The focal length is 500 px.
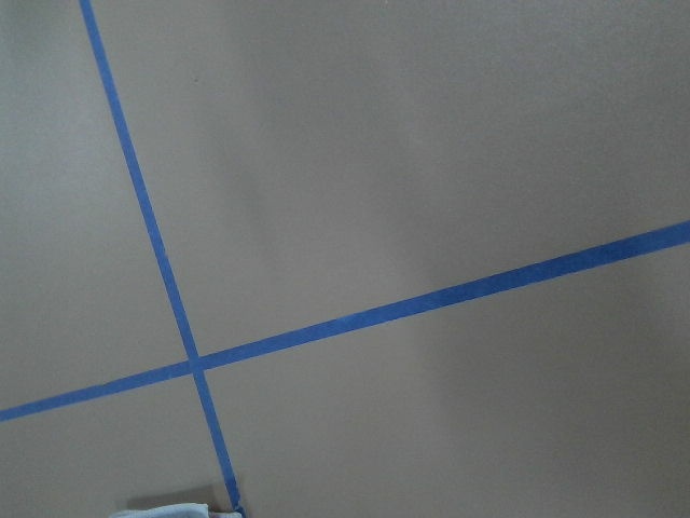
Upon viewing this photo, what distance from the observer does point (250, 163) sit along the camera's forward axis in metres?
0.33

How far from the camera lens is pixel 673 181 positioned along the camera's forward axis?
0.24 meters

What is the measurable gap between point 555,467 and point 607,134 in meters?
0.18

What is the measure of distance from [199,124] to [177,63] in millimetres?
47

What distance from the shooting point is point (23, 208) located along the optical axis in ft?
1.37

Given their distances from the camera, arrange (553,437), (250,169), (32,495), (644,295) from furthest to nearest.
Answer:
(32,495), (250,169), (553,437), (644,295)

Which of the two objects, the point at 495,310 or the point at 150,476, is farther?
the point at 150,476

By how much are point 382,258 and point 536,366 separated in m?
0.10

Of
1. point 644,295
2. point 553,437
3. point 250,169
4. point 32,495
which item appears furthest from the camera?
point 32,495

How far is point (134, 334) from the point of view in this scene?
38.2 cm

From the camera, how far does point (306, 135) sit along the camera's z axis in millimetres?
313

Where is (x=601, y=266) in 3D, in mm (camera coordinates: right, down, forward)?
(132, 5, 256)

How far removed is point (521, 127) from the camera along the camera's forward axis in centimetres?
26.5

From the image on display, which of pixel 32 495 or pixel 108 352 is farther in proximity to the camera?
pixel 32 495

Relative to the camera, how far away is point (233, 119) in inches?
13.08

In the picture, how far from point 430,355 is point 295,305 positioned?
0.303 ft

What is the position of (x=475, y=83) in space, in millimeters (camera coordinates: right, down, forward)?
(71, -95, 272)

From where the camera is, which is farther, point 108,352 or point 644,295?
point 108,352

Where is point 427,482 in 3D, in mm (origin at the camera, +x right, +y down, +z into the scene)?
(50, 137, 302)

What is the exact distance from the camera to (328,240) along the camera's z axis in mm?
313

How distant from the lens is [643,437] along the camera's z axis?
255mm

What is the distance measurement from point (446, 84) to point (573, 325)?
0.15 m

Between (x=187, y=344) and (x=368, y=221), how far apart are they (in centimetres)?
16.7
